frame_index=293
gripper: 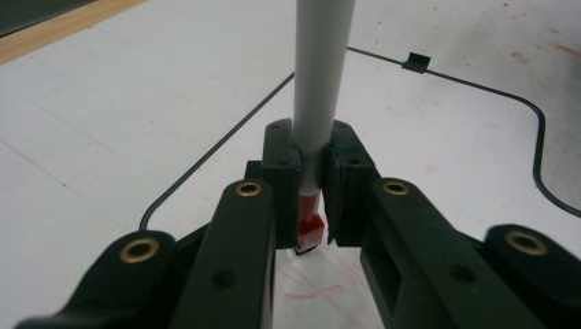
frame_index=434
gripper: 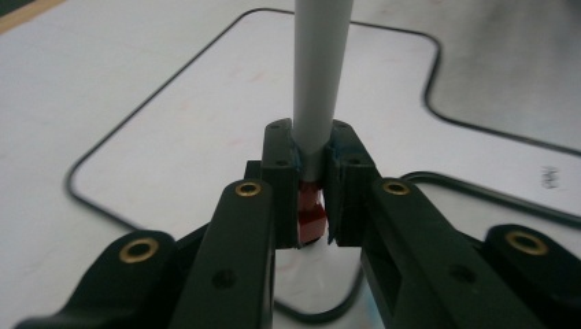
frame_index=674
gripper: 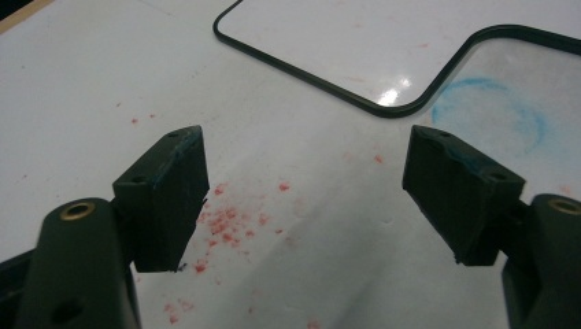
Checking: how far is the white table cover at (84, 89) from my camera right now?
8 inches.
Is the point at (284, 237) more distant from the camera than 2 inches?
Yes.
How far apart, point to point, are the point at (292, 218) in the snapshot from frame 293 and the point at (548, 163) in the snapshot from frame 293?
7 inches.
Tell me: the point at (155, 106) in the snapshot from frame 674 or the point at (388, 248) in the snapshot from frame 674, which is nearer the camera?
The point at (388, 248) in the snapshot from frame 674.
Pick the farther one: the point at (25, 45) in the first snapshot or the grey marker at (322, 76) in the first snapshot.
The point at (25, 45) in the first snapshot.
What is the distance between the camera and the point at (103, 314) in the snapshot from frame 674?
2 inches.
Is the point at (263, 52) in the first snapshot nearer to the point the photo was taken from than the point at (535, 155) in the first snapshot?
No.
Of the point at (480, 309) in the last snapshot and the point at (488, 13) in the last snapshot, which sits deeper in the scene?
The point at (488, 13) in the last snapshot.
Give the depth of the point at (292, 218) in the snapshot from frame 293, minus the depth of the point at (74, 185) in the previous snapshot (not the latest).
-3 inches.
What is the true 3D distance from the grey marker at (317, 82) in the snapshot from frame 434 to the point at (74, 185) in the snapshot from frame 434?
6 inches.
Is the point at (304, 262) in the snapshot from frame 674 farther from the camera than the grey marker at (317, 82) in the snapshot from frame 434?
Yes.
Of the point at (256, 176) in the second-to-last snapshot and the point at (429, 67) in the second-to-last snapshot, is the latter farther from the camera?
Yes.
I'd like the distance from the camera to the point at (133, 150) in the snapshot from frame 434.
7 inches.
